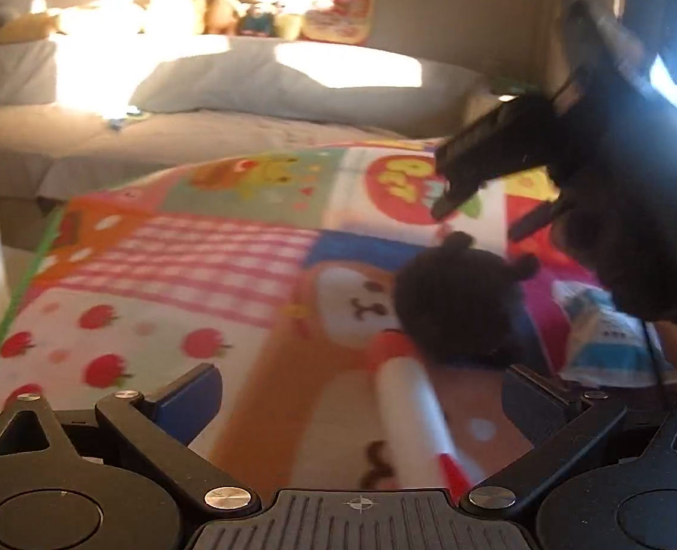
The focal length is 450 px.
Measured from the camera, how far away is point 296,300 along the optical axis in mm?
335

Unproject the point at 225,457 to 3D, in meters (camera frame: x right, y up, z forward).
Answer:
(-0.056, -0.089, 0.201)

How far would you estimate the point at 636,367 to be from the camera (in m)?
0.248

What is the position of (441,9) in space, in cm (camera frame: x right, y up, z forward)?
(36.9, 97.0, 140.4)

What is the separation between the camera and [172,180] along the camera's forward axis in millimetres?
529

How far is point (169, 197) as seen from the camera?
1.651 ft

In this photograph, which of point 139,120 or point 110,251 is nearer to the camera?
point 110,251

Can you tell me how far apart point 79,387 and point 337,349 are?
0.542ft

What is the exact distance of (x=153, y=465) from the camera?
0.070 meters

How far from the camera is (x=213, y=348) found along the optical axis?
27.4cm

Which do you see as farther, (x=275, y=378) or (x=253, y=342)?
(x=253, y=342)

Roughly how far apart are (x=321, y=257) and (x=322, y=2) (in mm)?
1433

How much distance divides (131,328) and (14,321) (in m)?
0.106

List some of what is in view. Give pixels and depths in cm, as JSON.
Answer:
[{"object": "blue-white packet", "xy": [607, 337], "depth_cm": 26.0}, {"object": "white tube", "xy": [412, 421], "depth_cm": 20.1}, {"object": "black plush toy", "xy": [457, 307], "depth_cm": 25.9}]

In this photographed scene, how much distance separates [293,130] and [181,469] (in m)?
1.223

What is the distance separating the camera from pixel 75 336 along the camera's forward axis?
26.4 cm

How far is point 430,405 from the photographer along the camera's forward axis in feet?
0.700

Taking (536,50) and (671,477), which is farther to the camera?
(536,50)
